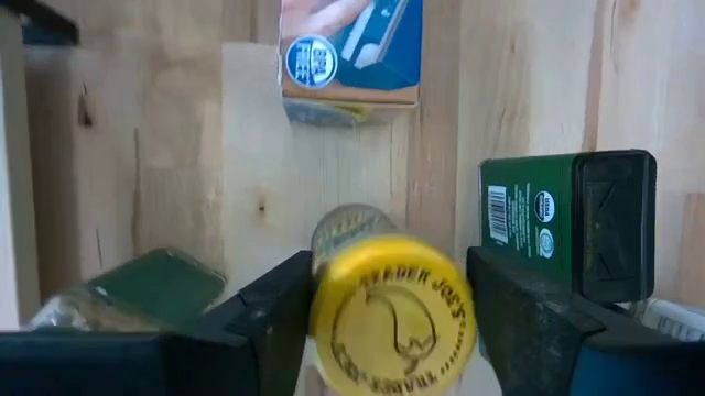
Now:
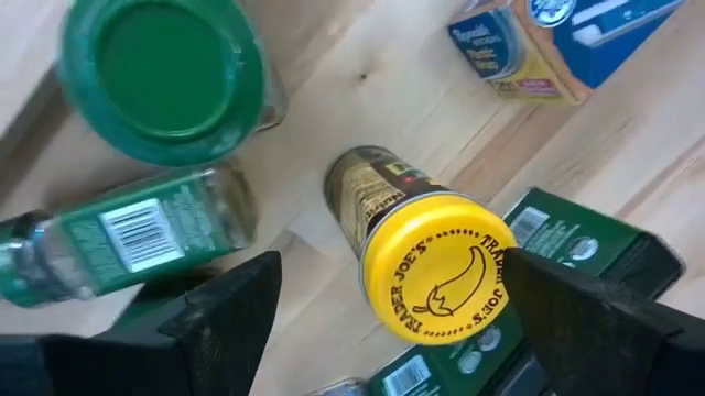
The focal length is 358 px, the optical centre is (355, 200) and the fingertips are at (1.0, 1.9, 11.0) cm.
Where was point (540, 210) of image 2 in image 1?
[496, 185]
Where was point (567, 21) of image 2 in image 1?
[341, 62]
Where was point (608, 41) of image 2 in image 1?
[389, 44]
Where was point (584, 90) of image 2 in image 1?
[410, 92]
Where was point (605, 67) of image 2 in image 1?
[411, 61]
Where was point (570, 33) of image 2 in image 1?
[352, 67]
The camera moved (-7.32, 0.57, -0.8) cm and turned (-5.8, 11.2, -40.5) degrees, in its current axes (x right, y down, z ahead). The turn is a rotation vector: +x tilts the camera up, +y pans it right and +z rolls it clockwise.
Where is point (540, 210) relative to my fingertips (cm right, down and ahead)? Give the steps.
Match in image 1: (496, 185)
Lens distortion: small
Without the rotation = (496, 185) rotated by (5.8, -11.2, 40.5) degrees = (415, 220)
Parallax in x = 415 - 540 = -125 px
Pixels from centre = 415 - 355 = 60 px
Depth = (focal length × move right - pixels from centre × move ahead) / parallax = (358 × (-7.32) - 60 × (-0.8)) / (-125) = (-2620.56 - (-48)) / (-125) = -2572.56 / (-125) = 20.6 cm
Right of the camera = (x - centre x) × depth / focal length = (540 - 355) × 20.6 / 358 = 10.6 cm
Down from the camera = (y - centre y) × depth / focal length = (210 - 200) × 20.6 / 358 = 0.6 cm
Offset = (right, down, depth) - fingertips = (10.6, 0.6, 20.6) - (1.0, 1.9, 11.0) = (9.6, -1.3, 9.6) cm
Would closing now pinch that exact spot? no
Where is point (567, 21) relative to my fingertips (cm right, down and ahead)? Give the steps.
Match in image 1: (341, 62)
Lens distortion: small
Without the rotation = (341, 62) rotated by (5.8, -11.2, 40.5) degrees = (384, 23)
Parallax in x = 384 - 567 = -183 px
Pixels from centre = 384 - 355 = 29 px
Depth = (focal length × move right - pixels from centre × move ahead) / parallax = (358 × (-7.32) - 29 × (-0.8)) / (-183) = (-2620.56 - (-23.2)) / (-183) = -2597.36 / (-183) = 14.2 cm
Right of the camera ≈ 8.6 cm
Down from the camera ≈ -7.2 cm
Offset = (right, down, depth) - fingertips = (8.6, -7.2, 14.2) - (1.0, 1.9, 11.0) = (7.6, -9.1, 3.2) cm
Would closing now pinch that exact spot? no
